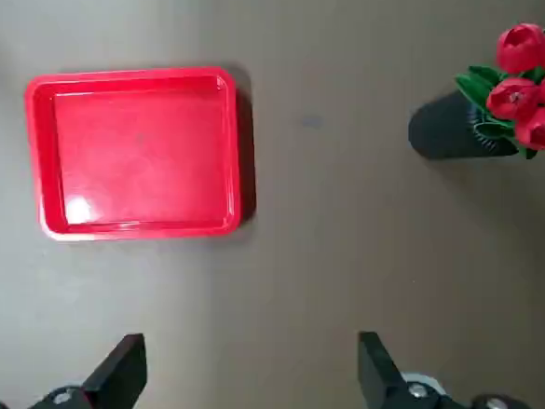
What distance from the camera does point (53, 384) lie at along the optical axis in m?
0.644

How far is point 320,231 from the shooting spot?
1.996 ft

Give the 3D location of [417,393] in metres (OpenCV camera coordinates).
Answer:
(0.038, 0.050, 0.093)

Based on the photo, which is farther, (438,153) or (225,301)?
(225,301)

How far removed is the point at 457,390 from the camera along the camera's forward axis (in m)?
0.632

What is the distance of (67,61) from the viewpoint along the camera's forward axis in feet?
1.923

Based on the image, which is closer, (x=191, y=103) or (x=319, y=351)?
(x=191, y=103)

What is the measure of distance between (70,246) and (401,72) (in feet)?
2.052

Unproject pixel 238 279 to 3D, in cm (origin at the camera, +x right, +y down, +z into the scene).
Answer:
(-5.7, 13.0, 61.9)

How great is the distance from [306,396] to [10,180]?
0.634 m

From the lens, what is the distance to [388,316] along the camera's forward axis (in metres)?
0.621

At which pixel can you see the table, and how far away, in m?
[301, 282], 0.618 m

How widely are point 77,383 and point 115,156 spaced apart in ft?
1.365

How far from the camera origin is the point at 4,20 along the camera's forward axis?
58.1cm

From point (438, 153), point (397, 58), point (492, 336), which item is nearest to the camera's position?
point (438, 153)

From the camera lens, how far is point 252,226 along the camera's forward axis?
60.9 centimetres

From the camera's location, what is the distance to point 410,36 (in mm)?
574

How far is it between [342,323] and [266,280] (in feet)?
0.499
